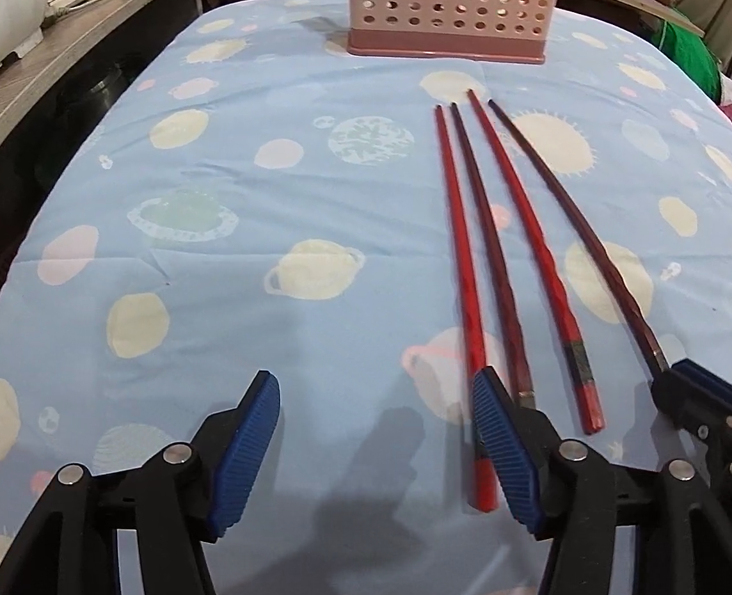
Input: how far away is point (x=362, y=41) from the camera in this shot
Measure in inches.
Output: 11.4 in
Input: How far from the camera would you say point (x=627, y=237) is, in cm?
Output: 18.8 cm
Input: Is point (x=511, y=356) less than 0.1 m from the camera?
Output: No
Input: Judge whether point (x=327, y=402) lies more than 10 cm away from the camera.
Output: Yes
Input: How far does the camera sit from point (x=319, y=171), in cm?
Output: 21.3 cm
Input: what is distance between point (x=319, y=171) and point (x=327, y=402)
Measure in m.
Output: 0.130 m
